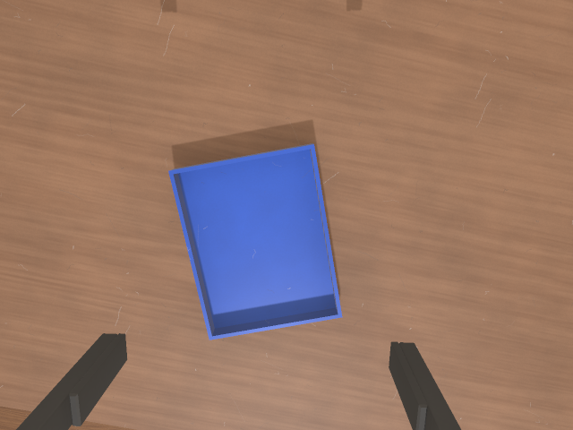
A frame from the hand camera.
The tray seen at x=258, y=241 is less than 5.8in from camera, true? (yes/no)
No.
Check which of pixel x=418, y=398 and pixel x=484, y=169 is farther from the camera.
Pixel x=484, y=169.
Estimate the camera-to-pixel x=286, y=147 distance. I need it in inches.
9.6in.
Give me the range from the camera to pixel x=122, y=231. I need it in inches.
10.0in.
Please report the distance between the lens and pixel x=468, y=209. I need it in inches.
10.0in.
